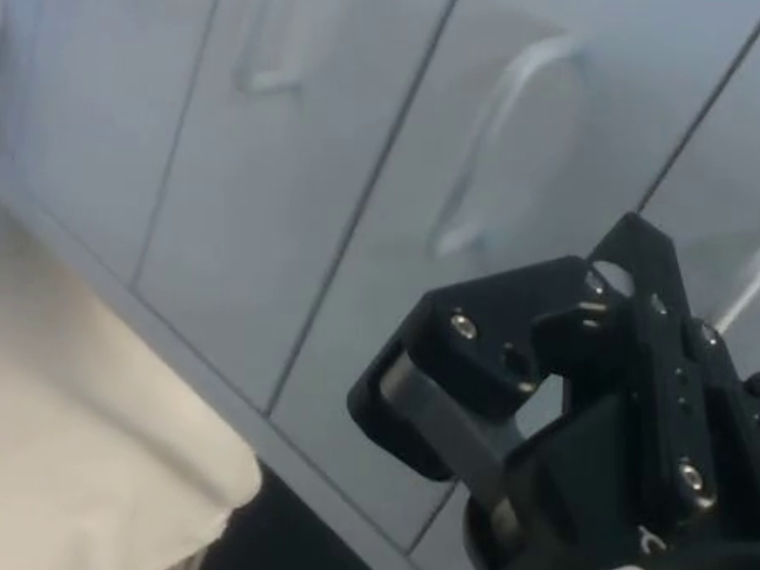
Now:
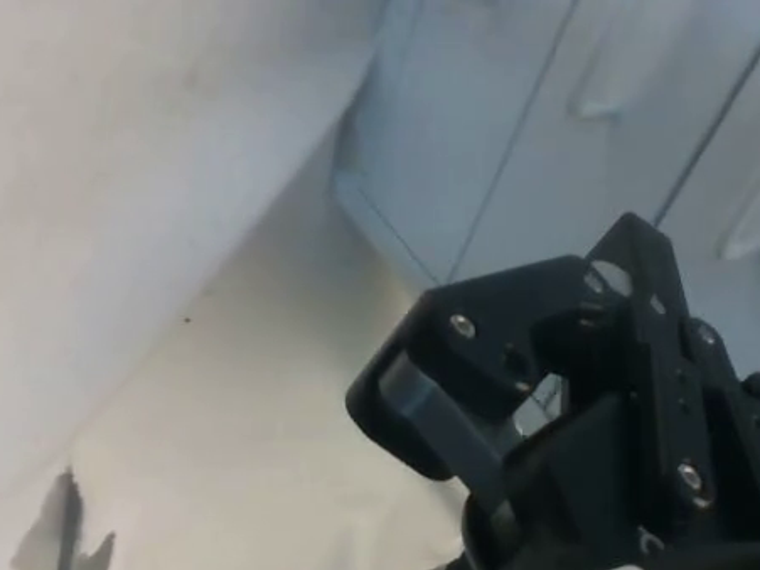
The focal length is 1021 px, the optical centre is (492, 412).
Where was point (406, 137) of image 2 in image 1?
[56, 111]
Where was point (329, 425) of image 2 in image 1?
[33, 434]
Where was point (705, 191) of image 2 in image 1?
[408, 174]
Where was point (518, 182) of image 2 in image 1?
[196, 164]
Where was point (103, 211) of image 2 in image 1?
out of view
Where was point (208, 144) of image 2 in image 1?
out of view
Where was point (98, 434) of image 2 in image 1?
out of view
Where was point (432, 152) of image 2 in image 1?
[89, 129]
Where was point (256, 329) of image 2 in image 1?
out of view
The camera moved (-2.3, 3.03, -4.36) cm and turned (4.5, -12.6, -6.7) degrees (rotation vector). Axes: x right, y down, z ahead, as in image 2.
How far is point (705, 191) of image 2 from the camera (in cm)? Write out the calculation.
Same point in image 1: (408, 174)
Lens distortion: small
Without the rotation = (408, 174) rotated by (-4.5, 12.6, 6.7) degrees = (656, 261)
Disparity in y = 261 − 191 = 70 px
Pixels from centre = 261 − 412 = -151 px
Depth = (focal length × move down − pixels from centre × move ahead) / disparity = (1021 × 3.03 − (-151) × (-4.36)) / 70 = (3093.63 − 658.36) / 70 = 2435.27 / 70 = 34.8 cm
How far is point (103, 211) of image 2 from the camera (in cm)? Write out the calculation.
Same point in image 1: out of view, so can't triangulate
Depth ≈ 44.2 cm
